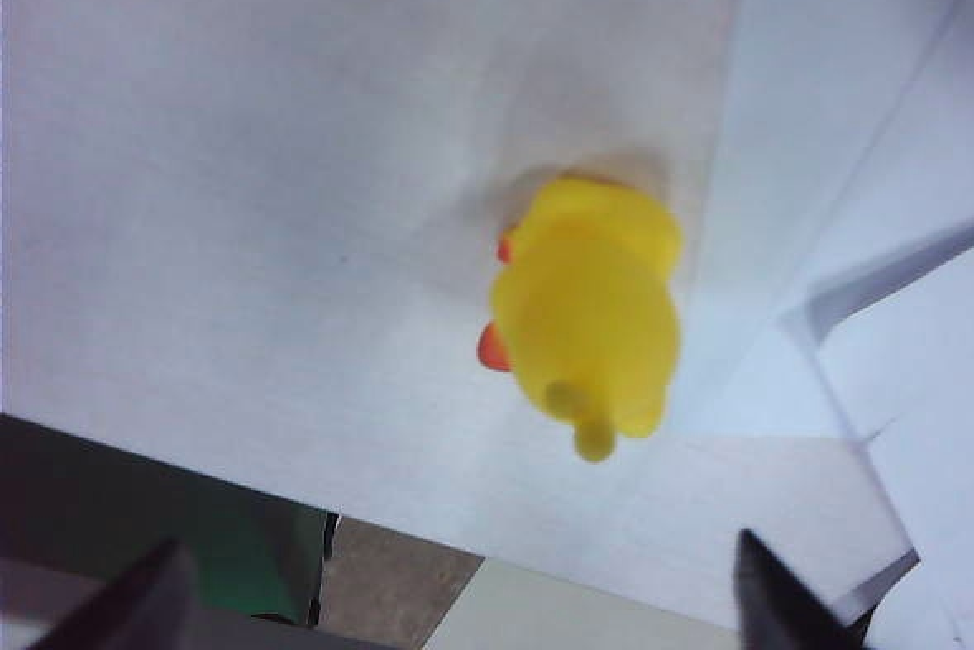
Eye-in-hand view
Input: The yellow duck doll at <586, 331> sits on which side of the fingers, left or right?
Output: right
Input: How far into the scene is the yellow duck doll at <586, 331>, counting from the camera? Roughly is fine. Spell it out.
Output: thirteen centimetres
